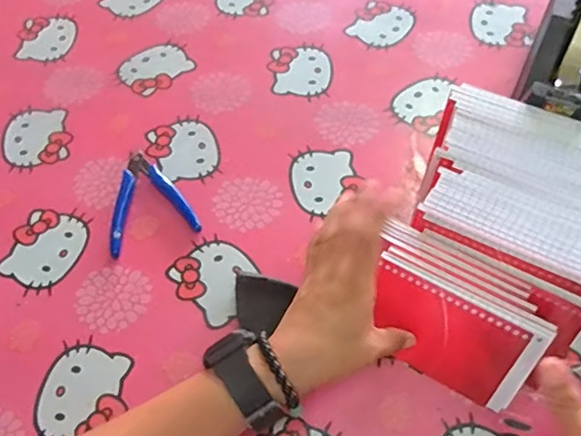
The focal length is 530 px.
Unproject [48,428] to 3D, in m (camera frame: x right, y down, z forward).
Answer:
(-0.192, 0.167, 0.411)

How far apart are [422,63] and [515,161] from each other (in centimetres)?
21.9

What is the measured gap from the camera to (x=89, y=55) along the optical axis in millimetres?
639

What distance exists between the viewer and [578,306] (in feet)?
1.244

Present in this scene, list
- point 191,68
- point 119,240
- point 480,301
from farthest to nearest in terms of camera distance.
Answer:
1. point 191,68
2. point 119,240
3. point 480,301

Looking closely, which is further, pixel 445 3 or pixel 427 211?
pixel 445 3

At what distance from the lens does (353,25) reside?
649 millimetres

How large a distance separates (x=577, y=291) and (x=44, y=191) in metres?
0.487

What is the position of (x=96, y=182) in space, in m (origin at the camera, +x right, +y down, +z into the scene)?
(-0.198, -0.036, 0.538)

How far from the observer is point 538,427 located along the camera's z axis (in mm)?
397

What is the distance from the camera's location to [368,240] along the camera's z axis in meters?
0.373

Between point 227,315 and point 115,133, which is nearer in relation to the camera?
point 227,315

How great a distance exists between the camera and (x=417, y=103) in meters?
0.580

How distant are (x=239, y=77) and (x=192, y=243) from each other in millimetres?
220

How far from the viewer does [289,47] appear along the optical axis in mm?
631

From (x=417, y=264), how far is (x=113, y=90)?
0.402m

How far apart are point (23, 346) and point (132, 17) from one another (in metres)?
0.428

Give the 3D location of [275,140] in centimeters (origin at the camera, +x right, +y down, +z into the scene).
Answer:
(-1.5, -8.1, 55.8)

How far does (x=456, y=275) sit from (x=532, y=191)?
0.095m

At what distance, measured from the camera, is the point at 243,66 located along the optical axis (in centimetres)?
61.9

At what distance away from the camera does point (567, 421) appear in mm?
316

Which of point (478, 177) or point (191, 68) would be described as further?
point (191, 68)

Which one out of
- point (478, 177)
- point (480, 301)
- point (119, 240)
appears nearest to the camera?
point (480, 301)
